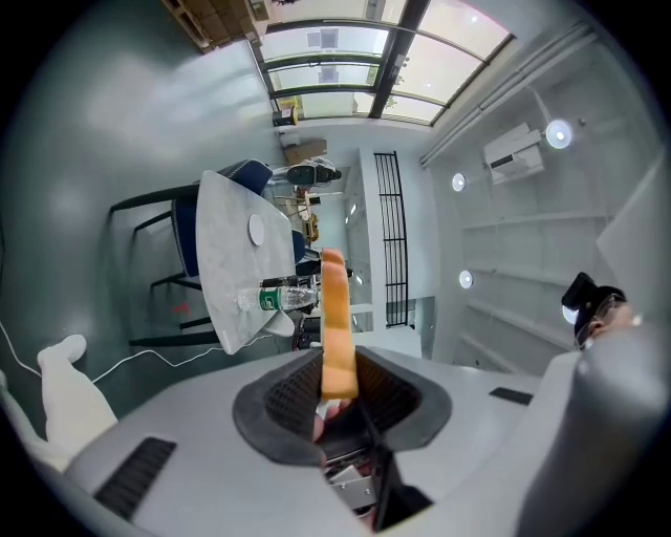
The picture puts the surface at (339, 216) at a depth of 22.2 feet.
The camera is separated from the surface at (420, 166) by 14.7 feet.
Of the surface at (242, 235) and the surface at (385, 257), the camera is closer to the surface at (242, 235).
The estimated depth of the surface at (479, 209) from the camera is 11.7 feet.
